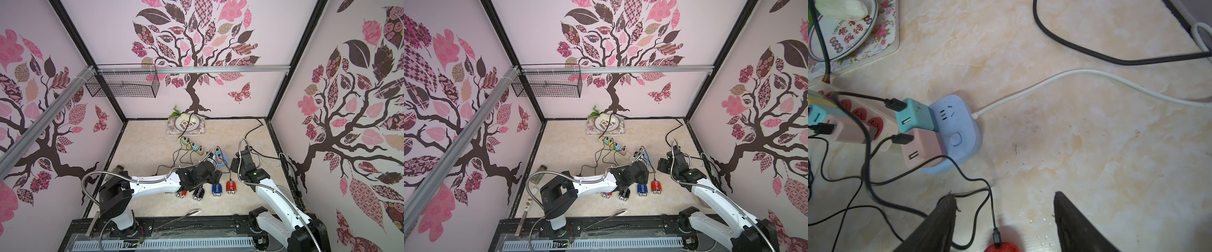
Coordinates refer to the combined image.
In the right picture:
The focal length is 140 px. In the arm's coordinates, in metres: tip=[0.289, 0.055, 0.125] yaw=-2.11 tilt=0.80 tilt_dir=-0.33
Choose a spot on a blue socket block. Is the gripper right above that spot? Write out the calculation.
Blue socket block: at (965, 131)
Going straight down, the gripper lands at: (1022, 185)
Gap right in the image ≈ -0.078 m
Gap up in the image ≈ 0.070 m
Image right, in the arm's axes = (cos(yaw), sin(yaw)) = (cos(-2.11), sin(-2.11)) = (-0.513, -0.858)
Image up, in the arm's axes = (-sin(yaw), cos(yaw)) = (0.858, -0.513)
Move = gap right · image right + gap up · image up = -0.078 · (-0.513, -0.858) + 0.070 · (0.858, -0.513) = (0.100, 0.031) m
Target = tip + move = (0.289, 0.055) + (0.100, 0.031) = (0.389, 0.086) m
Distance to move = √(0.100² + 0.031²) = 0.105 m
Lined up (within 0.02 m)? 0.105 ≥ 0.02, so no
